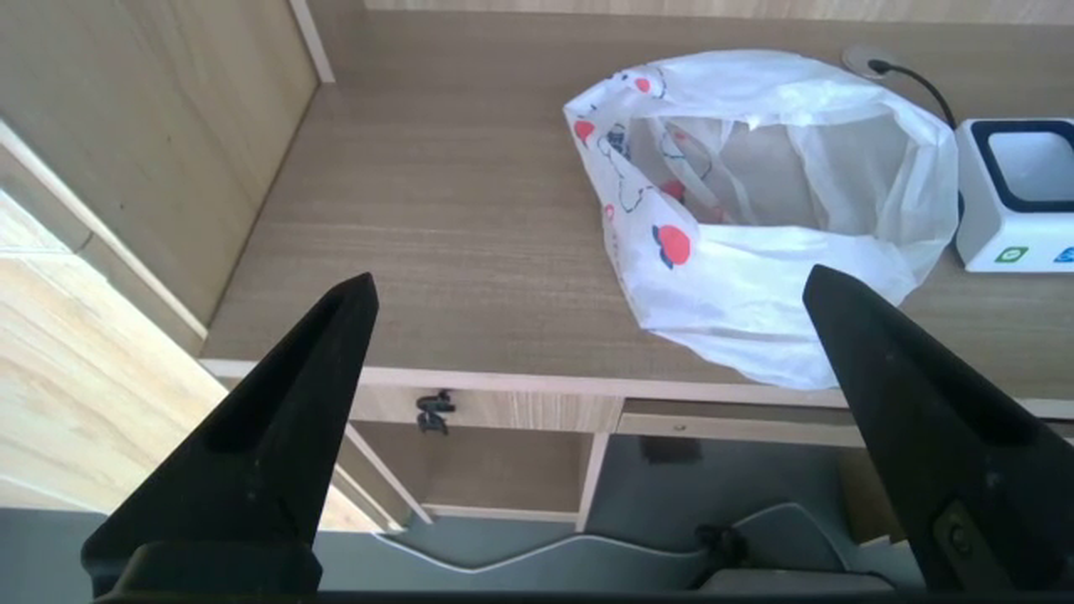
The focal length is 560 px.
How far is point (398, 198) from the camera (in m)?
0.488
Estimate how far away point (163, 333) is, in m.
0.385
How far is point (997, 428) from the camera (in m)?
0.082
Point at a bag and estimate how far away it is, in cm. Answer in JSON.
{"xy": [755, 202], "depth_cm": 48.2}
